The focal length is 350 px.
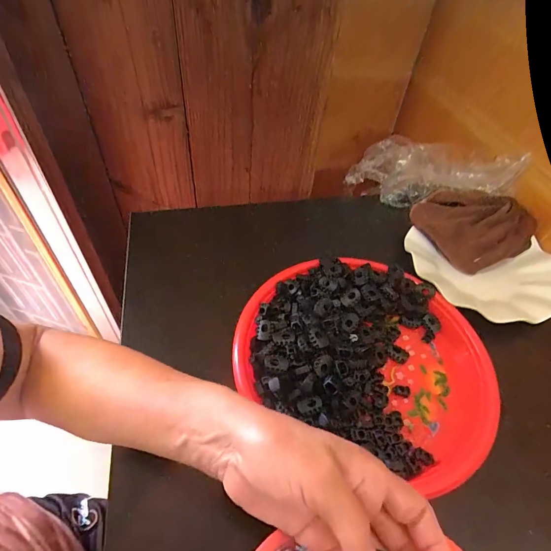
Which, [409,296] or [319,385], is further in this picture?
[409,296]

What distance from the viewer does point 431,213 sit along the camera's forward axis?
1.540ft

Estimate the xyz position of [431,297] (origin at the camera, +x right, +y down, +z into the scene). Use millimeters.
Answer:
(172, 24, 387)

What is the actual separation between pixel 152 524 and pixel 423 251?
1.577 feet

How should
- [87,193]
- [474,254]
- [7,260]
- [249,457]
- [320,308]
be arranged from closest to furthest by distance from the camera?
[249,457], [320,308], [474,254], [87,193], [7,260]

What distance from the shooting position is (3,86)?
0.384 m

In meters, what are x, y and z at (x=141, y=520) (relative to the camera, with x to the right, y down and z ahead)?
(-0.163, 0.298, 0.427)

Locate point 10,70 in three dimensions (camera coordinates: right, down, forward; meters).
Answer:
(-0.268, -0.208, 0.355)

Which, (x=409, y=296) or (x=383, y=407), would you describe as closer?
(x=383, y=407)

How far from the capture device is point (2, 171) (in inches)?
20.26

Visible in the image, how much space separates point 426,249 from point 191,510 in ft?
1.463

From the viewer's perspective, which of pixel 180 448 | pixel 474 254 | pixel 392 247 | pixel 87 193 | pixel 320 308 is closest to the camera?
pixel 180 448

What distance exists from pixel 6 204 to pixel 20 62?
334 mm

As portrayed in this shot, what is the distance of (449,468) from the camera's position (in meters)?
0.280

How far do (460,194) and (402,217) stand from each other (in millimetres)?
97

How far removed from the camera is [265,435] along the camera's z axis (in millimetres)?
209

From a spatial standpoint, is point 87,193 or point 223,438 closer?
point 223,438

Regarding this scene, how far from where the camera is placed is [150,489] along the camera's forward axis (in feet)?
1.439

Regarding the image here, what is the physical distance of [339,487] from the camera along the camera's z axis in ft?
0.637

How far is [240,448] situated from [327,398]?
117mm

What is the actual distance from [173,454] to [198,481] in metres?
0.257

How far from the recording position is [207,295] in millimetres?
742

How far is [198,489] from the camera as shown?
44.9 cm
